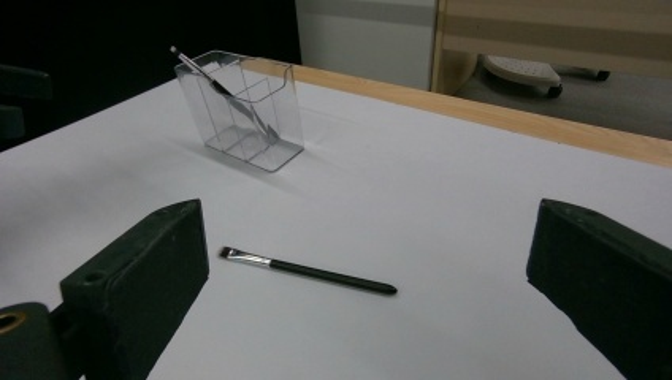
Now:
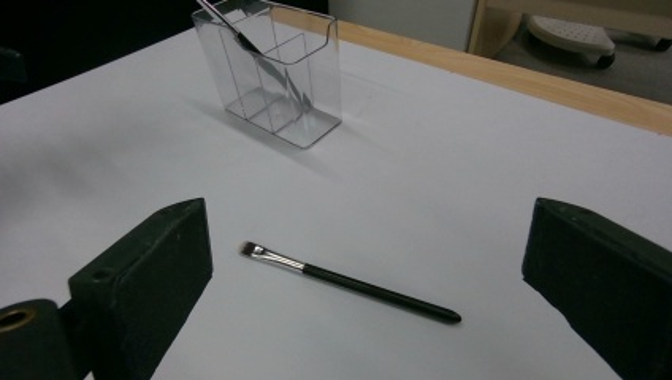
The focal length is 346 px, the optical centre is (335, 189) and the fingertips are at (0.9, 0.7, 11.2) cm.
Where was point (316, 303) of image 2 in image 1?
[282, 289]
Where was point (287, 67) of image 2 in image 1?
[253, 104]
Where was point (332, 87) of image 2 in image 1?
[294, 121]
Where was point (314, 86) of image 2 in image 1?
[279, 120]
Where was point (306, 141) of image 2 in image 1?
[274, 166]
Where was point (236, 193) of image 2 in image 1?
[215, 210]
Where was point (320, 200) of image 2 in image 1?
[286, 211]
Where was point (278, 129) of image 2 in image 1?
[250, 157]
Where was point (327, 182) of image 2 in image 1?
[292, 197]
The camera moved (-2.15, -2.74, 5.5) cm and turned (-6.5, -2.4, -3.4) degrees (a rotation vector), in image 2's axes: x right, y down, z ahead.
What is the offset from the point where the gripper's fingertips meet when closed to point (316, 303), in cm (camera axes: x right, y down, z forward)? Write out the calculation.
In image 1: (282, 289)
Lens distortion: small
Without the rotation = (282, 289) rotated by (6.5, 2.4, 3.4) degrees = (293, 244)
Shift in y = 244 - 303 = -59 px
Pixels from centre = 244 - 189 = 55 px
Depth = (focal length * move down - pixels from centre * move ahead) / shift = (346 * (-2.74) - 55 * 5.5) / (-59) = (-948.04 - 302.5) / (-59) = -1250.54 / (-59) = 21.2 cm
Right of the camera = (x - centre x) * depth / focal length = (316 - 335) * 21.2 / 346 = -1.2 cm
Down from the camera = (y - centre y) * depth / focal length = (303 - 189) * 21.2 / 346 = 7.0 cm
Offset = (right, down, depth) - fingertips = (-1.2, 7.0, 21.2) - (0.9, 0.7, 11.2) = (-2.1, 6.3, 10.0) cm
If I closed now, would that point be between the fingertips? no
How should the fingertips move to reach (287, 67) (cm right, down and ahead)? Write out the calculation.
In image 1: (253, 104)
Lens distortion: small
Without the rotation = (253, 104) rotated by (6.5, 2.4, 3.4) degrees = (272, 57)
Shift in x = 272 - 287 = -15 px
Pixels from centre = 272 - 335 = -63 px
Depth = (focal length * move right - pixels from centre * move ahead) / shift = (346 * (-2.15) - (-63) * 5.5) / (-15) = (-743.9 - (-346.5)) / (-15) = -397.4 / (-15) = 26.5 cm
Right of the camera = (x - centre x) * depth / focal length = (287 - 335) * 26.5 / 346 = -3.7 cm
Down from the camera = (y - centre y) * depth / focal length = (67 - 189) * 26.5 / 346 = -9.3 cm
Offset = (right, down, depth) - fingertips = (-3.7, -9.3, 26.5) - (0.9, 0.7, 11.2) = (-4.6, -10.0, 15.3) cm
If I closed now, would that point be between the fingertips? no
